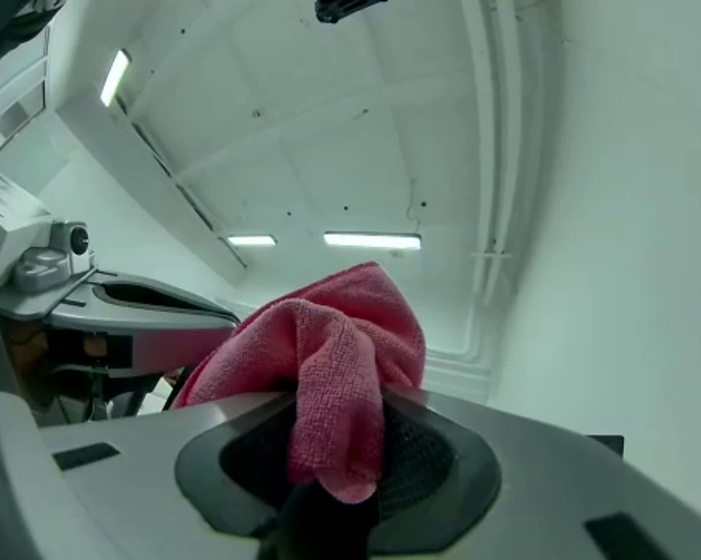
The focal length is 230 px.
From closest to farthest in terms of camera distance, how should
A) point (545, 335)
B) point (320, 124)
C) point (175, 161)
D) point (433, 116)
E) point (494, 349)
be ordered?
point (545, 335) < point (433, 116) < point (320, 124) < point (494, 349) < point (175, 161)

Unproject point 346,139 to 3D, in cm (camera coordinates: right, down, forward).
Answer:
(-3.1, -145.0, 218.6)

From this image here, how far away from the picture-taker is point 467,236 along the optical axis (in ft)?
8.723

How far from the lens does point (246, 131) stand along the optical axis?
244.5 cm

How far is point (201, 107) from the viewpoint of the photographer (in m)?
2.268

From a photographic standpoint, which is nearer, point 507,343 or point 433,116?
point 433,116

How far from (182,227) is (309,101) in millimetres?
3613

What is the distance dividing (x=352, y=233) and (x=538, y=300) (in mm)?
1886

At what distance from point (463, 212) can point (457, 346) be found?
1.593 m

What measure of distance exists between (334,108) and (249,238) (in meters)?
2.314

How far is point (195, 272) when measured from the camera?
13.882 feet

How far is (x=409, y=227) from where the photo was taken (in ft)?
9.636

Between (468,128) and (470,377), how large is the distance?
2808mm

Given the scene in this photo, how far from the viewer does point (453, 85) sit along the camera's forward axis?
4.730ft

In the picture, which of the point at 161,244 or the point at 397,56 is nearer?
the point at 397,56

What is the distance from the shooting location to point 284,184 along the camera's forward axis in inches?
118.01

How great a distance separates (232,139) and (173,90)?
116.4 centimetres

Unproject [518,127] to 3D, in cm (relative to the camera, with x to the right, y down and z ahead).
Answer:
(101.5, -89.9, 107.8)

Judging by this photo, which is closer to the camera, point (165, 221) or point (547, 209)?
point (547, 209)

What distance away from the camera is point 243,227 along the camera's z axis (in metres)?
4.203

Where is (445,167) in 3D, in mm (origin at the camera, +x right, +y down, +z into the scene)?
(949, -1106, 2093)

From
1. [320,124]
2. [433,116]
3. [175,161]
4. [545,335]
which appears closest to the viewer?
[545,335]

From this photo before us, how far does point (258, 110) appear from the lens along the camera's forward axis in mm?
2158
